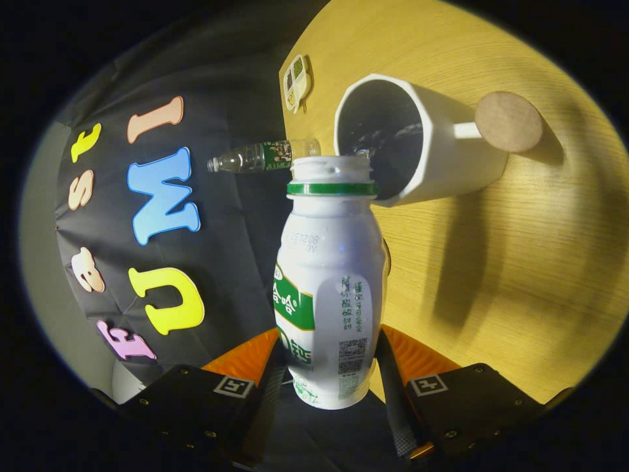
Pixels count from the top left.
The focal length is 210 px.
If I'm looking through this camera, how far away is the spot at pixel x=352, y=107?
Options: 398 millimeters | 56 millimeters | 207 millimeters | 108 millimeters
108 millimeters
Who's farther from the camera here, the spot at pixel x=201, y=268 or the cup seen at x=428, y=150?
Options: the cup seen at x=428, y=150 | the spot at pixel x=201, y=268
the spot at pixel x=201, y=268
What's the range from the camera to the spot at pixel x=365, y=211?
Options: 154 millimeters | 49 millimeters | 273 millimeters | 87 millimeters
87 millimeters
